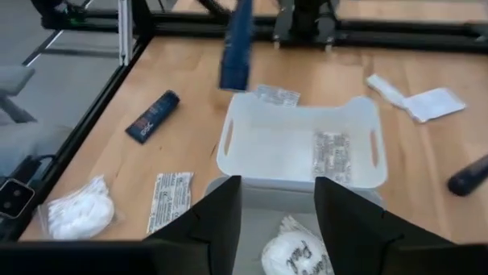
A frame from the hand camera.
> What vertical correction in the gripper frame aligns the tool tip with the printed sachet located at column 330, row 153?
95 mm down.
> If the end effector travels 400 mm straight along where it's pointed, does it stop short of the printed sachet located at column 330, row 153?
Nope.
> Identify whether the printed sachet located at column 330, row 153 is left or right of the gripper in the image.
Right.
